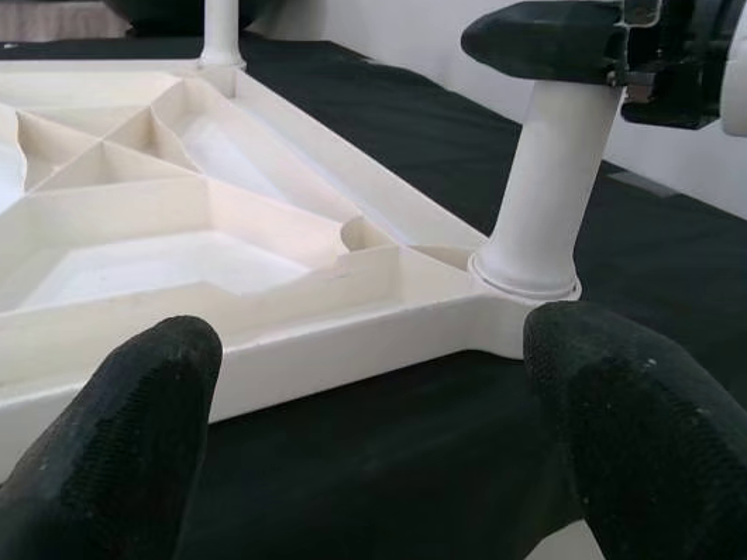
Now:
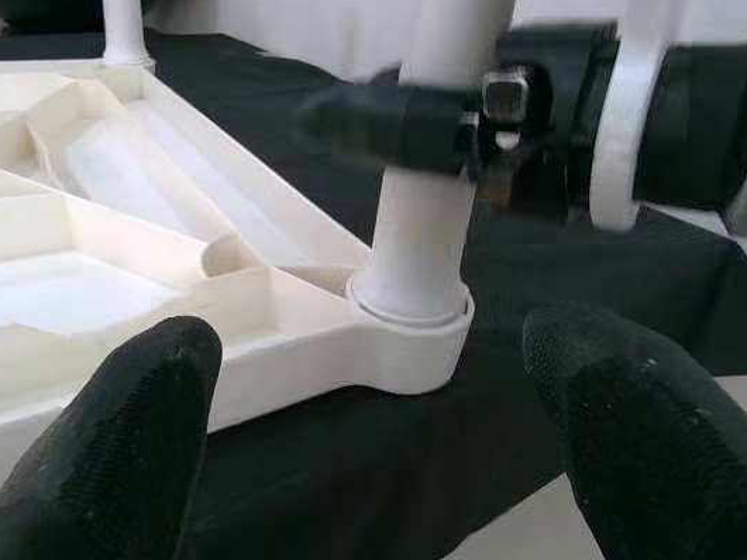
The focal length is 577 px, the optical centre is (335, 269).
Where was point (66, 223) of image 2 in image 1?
[205, 204]
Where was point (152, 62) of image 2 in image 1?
[244, 64]
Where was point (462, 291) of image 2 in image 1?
[574, 273]
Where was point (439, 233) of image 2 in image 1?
[561, 214]
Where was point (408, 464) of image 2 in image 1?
[525, 419]
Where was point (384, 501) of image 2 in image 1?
[505, 449]
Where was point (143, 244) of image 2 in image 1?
[275, 223]
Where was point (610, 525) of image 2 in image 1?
on the gripper
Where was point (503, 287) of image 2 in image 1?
[595, 273]
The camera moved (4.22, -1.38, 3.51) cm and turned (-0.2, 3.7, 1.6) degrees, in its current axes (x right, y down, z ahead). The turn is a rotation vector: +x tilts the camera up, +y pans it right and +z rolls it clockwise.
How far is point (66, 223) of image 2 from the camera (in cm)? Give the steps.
Match in image 1: (205, 204)
Lens distortion: small
With the camera's turn undone = (205, 204) rotated by (0.2, -3.7, -1.6) degrees = (163, 205)
Parallax in x = 163 - 66 = 97 px
Pixels from centre = 163 - 335 = -172 px
Depth = (focal length * move right - pixels from centre * move ahead) / parallax = (577 * 4.22 - (-172) * 3.51) / 97 = (2434.94 - (-603.72)) / 97 = 3038.66 / 97 = 31.3 cm
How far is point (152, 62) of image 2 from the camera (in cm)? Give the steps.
Match in image 1: (244, 64)
Lens distortion: small
With the camera's turn undone = (244, 64) rotated by (0.2, -3.7, -1.6) degrees = (199, 62)
Parallax in x = 199 - 152 = 47 px
Pixels from centre = 199 - 335 = -136 px
Depth = (focal length * move right - pixels from centre * move ahead) / parallax = (577 * 4.22 - (-136) * 3.51) / 47 = (2434.94 - (-477.36)) / 47 = 2912.3 / 47 = 62.0 cm
